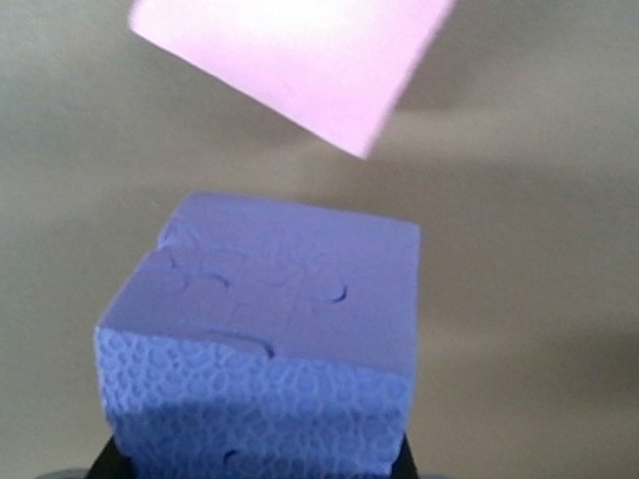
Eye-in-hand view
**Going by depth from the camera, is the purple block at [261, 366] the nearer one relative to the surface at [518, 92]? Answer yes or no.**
yes

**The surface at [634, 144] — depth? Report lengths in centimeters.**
about 20.4 cm

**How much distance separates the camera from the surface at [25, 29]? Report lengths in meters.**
about 0.207 m

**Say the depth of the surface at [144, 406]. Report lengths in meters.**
about 0.121 m

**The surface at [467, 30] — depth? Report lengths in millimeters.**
about 195 mm

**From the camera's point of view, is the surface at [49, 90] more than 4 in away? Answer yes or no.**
yes

